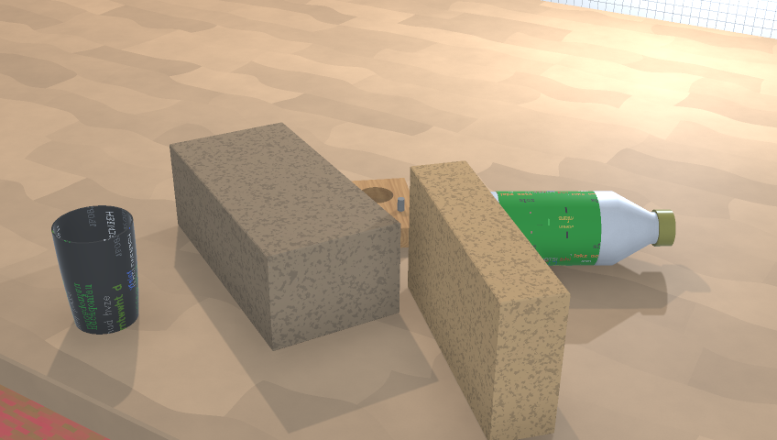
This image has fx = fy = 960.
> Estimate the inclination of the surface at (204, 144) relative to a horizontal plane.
approx. 0°
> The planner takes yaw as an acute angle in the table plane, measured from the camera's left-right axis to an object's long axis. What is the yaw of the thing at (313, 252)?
approx. 61°
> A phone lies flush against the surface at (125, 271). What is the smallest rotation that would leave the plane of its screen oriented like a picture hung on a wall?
approx. 3°
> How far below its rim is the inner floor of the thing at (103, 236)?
approx. 7 centimetres
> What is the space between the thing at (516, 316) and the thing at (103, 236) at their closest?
approx. 20 centimetres
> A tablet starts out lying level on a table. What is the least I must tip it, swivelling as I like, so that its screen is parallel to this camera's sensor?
approx. 62°
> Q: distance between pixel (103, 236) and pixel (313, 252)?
approx. 17 centimetres
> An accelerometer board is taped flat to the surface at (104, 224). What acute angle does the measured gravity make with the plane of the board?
approx. 2°
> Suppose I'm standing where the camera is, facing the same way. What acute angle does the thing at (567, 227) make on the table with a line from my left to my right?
approx. 1°
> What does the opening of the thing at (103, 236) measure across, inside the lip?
approx. 5 centimetres
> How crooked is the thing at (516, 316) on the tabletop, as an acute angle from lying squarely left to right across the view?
approx. 75°
